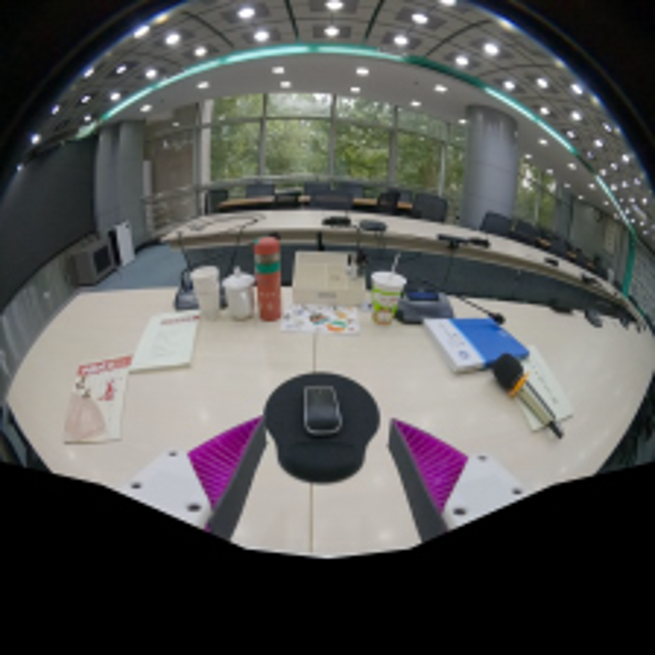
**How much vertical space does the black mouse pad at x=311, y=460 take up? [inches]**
The black mouse pad at x=311, y=460 rises 0.6 inches from the tabletop.

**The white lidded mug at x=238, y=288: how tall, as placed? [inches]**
The white lidded mug at x=238, y=288 stands 4.6 inches high.

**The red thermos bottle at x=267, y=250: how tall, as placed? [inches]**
In this pose, the height of the red thermos bottle at x=267, y=250 is 8.4 inches.

